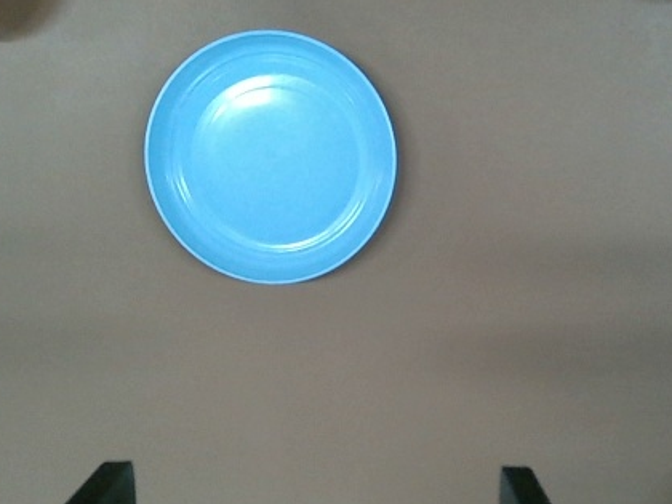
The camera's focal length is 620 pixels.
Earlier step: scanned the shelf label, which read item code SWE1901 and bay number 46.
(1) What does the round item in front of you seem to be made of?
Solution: It seems to be made of smooth, shiny plastic.
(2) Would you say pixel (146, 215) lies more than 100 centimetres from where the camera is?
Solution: No
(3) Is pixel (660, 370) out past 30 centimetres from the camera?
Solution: Yes
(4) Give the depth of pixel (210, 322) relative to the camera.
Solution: 54.9 centimetres
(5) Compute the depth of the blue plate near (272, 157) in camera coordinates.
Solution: 50.9 centimetres
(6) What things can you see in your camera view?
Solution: A blue plate and two dark gripper tips
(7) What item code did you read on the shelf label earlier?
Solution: The item code was SWE1901.
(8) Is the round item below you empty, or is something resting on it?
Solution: Empty
